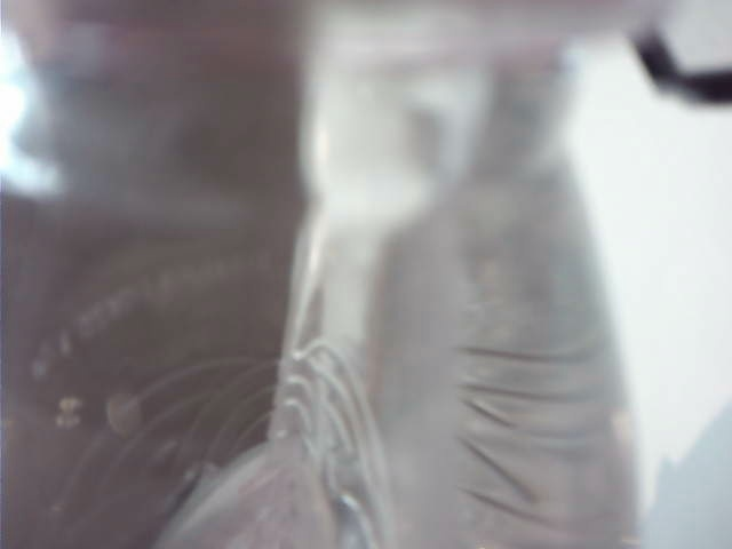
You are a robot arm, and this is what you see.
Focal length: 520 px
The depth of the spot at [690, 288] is 0.16 metres.
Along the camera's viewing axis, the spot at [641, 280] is 0.18 metres out.
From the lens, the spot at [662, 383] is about 0.17 metres away.
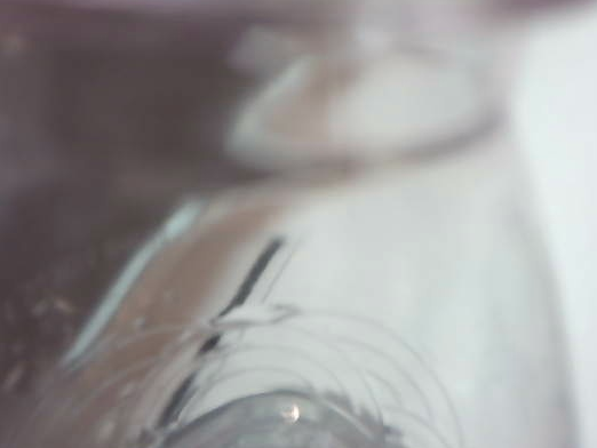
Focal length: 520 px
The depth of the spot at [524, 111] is 0.28 metres.
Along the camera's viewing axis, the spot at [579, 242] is 0.21 metres out.
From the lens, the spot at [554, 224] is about 0.22 metres away.
